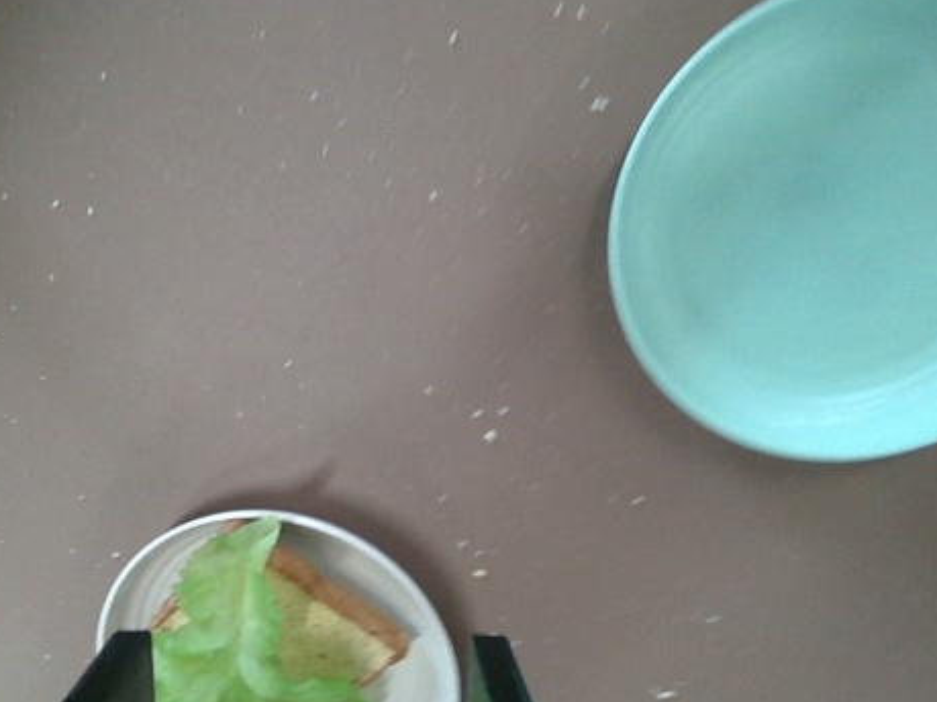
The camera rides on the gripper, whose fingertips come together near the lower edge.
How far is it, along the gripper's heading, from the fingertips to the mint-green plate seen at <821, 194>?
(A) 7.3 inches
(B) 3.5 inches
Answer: A
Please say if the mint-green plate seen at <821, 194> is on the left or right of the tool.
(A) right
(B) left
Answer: A
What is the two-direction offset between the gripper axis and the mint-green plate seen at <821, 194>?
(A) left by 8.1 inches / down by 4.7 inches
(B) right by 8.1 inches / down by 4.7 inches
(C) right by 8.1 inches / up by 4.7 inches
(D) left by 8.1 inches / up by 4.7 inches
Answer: C
